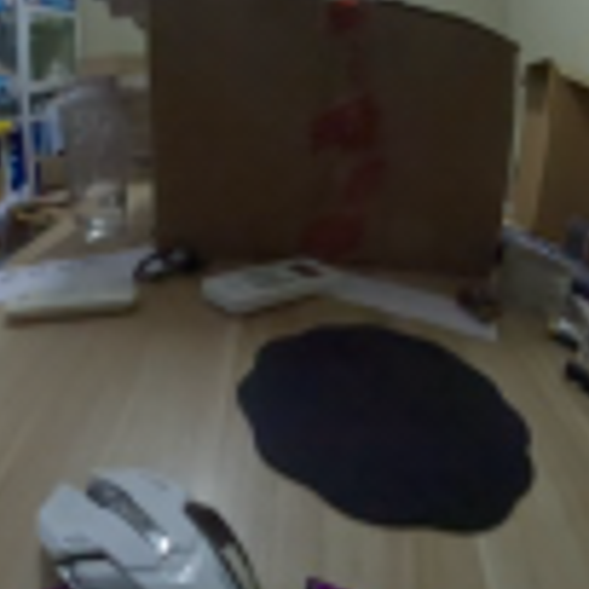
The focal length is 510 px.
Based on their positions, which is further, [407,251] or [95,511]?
[407,251]

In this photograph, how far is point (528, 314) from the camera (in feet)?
1.73

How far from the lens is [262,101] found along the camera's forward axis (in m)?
0.49

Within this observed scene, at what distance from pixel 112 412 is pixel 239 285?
0.19m

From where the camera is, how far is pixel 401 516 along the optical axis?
0.24 metres

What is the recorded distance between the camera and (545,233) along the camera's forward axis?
2.00 meters

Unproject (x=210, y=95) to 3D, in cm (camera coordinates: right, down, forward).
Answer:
(-7.4, -20.5, 48.1)

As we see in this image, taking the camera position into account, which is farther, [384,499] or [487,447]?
[487,447]

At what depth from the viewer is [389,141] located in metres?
0.53

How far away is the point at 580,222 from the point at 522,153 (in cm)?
64.9

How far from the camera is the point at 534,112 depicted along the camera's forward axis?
205.0 centimetres

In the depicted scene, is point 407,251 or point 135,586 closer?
point 135,586

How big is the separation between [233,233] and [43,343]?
0.25 metres

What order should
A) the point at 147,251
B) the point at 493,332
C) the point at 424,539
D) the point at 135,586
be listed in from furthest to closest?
the point at 147,251 → the point at 493,332 → the point at 424,539 → the point at 135,586

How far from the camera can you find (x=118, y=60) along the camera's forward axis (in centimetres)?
313.1

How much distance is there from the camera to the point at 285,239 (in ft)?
1.84

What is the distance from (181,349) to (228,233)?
206 mm

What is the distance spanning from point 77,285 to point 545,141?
6.683ft

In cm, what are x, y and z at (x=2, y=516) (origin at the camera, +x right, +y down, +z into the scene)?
(-14.1, 10.6, 20.0)

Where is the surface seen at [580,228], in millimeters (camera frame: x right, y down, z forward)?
(1104, -306, 1678)

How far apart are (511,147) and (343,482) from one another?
47.0 centimetres

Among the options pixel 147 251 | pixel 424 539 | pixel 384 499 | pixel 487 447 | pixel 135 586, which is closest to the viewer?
pixel 135 586

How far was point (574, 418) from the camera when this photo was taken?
34.8 centimetres
